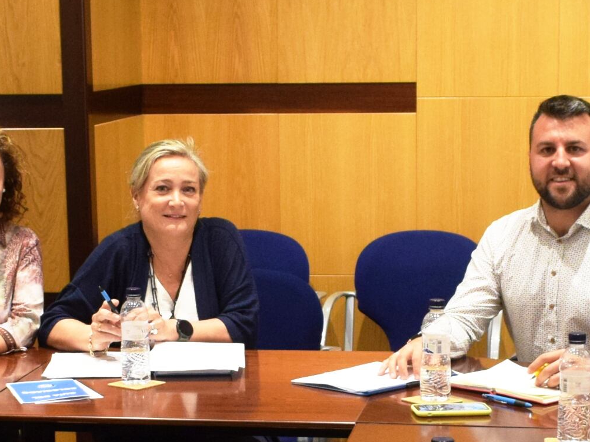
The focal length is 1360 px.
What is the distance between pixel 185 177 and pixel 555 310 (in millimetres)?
1108

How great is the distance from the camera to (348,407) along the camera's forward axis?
3062 millimetres

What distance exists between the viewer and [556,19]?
201 inches

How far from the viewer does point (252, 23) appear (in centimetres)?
535

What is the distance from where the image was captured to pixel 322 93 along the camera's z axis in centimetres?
533

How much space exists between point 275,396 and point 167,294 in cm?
80

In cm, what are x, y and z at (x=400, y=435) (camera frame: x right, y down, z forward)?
(22, 44, 279)

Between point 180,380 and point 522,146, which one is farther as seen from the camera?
point 522,146

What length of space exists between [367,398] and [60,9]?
217 centimetres

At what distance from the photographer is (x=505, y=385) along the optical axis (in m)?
3.13

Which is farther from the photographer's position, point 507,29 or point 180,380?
point 507,29

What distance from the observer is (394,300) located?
4.75 m

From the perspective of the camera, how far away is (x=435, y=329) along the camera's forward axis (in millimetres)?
3476

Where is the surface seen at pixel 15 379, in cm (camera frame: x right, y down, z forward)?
(-70, 40, 341)

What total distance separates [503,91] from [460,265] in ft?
2.80

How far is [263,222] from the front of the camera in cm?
543

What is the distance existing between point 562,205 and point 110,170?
6.10 ft

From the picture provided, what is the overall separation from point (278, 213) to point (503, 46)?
42.9 inches

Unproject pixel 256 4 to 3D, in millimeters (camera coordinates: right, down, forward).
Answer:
(-146, -836, 5330)

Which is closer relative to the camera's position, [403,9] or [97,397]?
[97,397]

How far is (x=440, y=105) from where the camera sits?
5.23 metres
